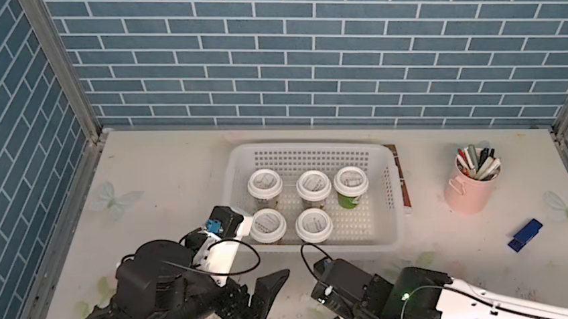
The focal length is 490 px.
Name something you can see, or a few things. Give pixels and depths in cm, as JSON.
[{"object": "yogurt cup", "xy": [265, 185], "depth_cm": 102.3}, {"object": "pink pen holder cup", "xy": [468, 192], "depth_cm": 101.4}, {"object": "red chopsticks packet", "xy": [407, 194], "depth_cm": 109.4}, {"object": "blue clip", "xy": [532, 227], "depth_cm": 103.0}, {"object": "pens in holder", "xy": [483, 164], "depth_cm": 102.6}]
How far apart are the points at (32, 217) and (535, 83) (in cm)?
115.7
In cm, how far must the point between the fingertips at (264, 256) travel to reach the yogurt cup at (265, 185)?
34.4
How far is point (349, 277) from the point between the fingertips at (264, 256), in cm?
14.3
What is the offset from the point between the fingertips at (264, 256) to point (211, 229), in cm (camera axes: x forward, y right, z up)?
-12.9, -4.9, 5.4
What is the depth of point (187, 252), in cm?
52.6
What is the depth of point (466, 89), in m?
1.182
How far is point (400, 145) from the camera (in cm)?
119.8
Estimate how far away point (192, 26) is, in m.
1.048
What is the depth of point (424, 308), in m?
0.535
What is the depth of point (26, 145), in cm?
97.8
